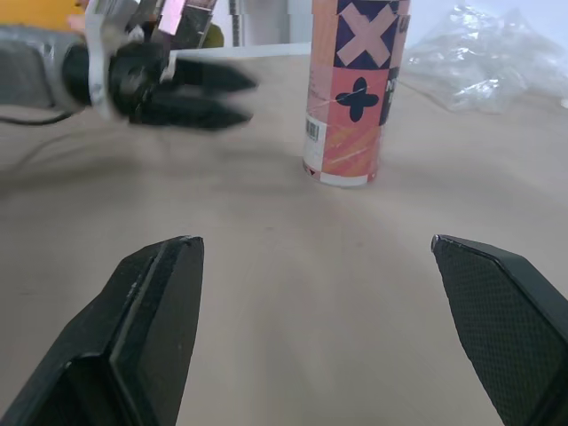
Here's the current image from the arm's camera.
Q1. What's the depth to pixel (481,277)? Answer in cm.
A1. 7.8 cm

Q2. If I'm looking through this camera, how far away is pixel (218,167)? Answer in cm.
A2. 30.5 cm

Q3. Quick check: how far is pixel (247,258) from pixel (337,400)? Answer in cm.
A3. 9.9 cm

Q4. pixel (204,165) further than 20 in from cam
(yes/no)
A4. No

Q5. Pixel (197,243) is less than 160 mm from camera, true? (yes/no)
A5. Yes

